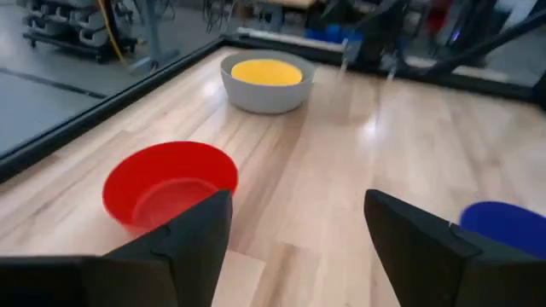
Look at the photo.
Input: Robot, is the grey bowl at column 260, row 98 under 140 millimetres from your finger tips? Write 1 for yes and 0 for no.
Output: 0
